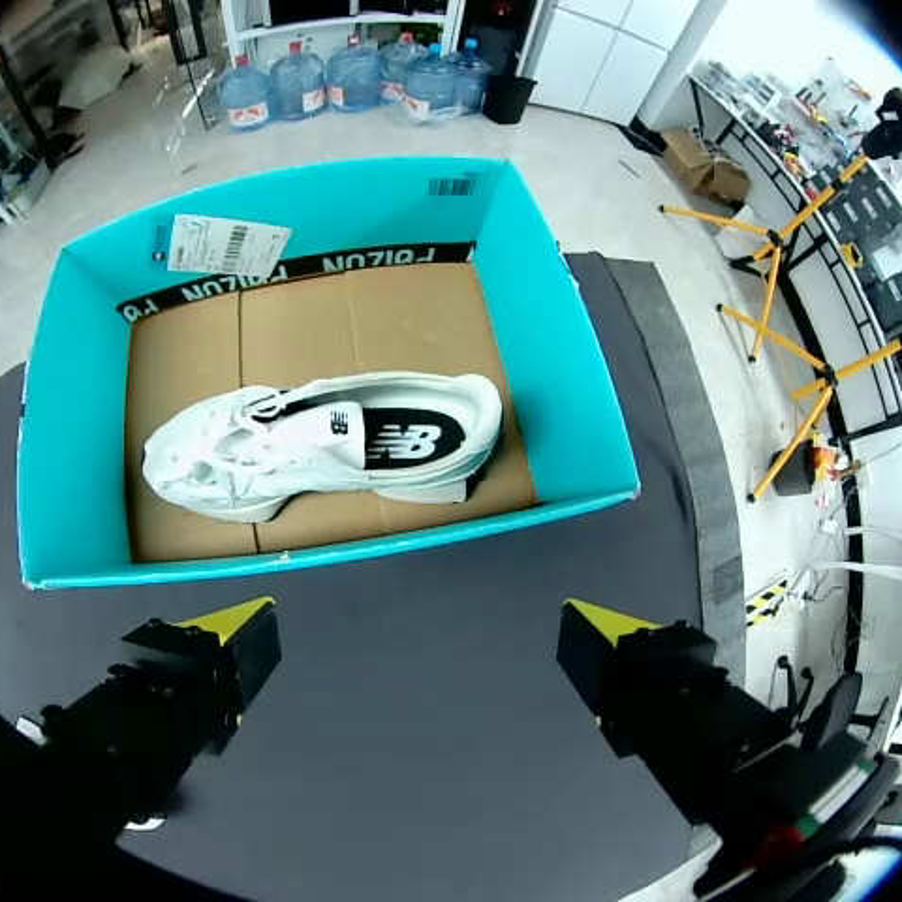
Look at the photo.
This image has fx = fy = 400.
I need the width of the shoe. approx. 76 mm
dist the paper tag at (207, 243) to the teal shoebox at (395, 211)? approx. 171 mm
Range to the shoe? approx. 303 mm
